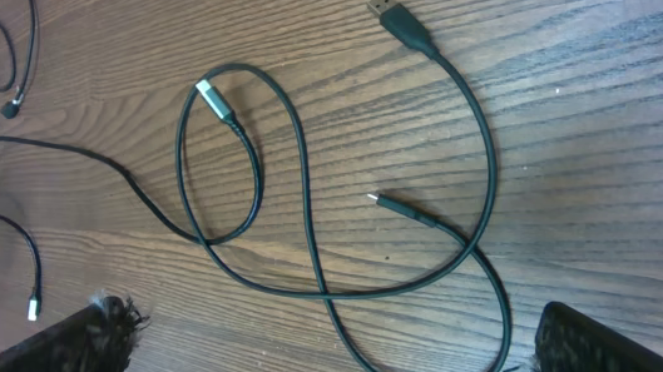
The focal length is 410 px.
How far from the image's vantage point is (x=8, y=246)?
1.668ft

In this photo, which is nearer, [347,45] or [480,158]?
[480,158]

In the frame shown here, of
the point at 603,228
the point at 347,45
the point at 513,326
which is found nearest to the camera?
the point at 603,228

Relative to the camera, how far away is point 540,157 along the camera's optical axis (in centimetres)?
19.6

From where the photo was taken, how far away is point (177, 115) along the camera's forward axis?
32.6cm

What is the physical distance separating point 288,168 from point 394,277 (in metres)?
0.099

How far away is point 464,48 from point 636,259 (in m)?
0.129

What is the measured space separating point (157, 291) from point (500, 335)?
0.285 meters

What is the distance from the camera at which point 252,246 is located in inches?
11.80

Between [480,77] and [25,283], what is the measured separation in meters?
0.554

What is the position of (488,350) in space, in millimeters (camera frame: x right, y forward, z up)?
(85, 221, -89)

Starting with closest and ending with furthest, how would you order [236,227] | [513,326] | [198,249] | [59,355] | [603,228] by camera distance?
[59,355], [603,228], [513,326], [236,227], [198,249]

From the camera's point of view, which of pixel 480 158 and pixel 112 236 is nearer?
pixel 480 158

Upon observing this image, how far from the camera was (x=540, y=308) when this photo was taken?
205 millimetres

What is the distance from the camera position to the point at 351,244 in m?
0.257

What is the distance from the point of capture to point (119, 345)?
0.284ft

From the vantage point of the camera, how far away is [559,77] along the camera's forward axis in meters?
0.188

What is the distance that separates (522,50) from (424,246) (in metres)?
0.115

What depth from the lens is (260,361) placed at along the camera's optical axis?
0.310m

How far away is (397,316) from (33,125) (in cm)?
44.0

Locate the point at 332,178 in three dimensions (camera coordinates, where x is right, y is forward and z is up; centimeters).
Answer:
(0.1, 25.8, 0.5)

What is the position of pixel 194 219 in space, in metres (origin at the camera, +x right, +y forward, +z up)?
(-0.108, 0.327, -0.027)

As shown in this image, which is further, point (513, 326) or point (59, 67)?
point (59, 67)
